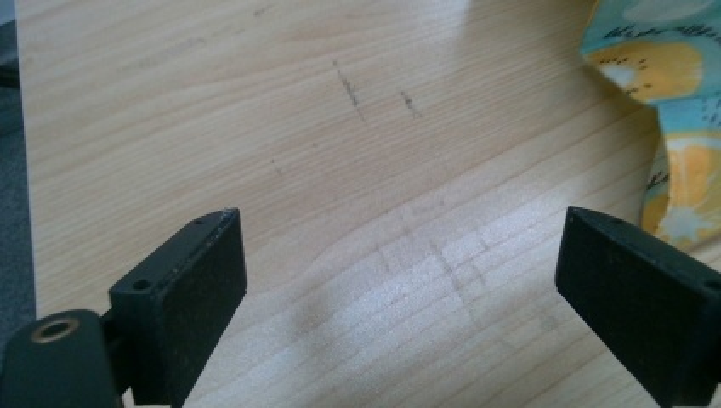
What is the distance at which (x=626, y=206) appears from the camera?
13.3 centimetres

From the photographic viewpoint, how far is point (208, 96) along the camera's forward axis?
178 mm

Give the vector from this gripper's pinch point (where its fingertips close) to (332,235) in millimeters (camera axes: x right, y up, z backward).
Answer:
(-20, -4, -28)

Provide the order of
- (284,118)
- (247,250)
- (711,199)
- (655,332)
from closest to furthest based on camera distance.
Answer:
1. (655,332)
2. (711,199)
3. (247,250)
4. (284,118)

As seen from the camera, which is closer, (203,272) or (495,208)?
(203,272)

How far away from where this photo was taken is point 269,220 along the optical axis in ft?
0.485

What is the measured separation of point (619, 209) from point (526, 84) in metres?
0.064

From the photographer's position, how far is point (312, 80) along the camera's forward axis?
174 mm

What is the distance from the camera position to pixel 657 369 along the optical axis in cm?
6.8

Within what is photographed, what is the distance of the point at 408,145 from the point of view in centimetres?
15.4

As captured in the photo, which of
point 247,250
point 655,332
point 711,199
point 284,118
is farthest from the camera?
point 284,118

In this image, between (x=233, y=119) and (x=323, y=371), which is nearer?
(x=323, y=371)

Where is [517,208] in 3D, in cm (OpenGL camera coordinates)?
(5.8, -0.1, -13.7)

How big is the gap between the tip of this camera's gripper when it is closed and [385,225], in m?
0.027

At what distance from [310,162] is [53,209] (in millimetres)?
117

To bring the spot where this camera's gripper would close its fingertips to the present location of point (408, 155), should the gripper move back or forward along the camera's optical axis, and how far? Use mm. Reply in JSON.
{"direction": "forward", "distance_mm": 38}

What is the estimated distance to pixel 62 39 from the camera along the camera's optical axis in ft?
0.684

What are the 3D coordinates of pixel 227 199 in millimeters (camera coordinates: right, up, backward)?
(-56, 2, -154)

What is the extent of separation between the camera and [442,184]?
0.145 m

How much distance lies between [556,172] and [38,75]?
0.864ft

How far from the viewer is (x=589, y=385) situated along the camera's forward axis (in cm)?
11.2

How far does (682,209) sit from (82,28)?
295mm

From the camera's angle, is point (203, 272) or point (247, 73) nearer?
point (203, 272)

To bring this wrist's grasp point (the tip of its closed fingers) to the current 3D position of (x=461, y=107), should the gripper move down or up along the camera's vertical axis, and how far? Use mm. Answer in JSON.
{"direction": "up", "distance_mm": 49}

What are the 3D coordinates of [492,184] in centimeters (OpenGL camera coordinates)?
(5.1, 0.8, -14.2)

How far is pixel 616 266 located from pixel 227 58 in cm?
18.6
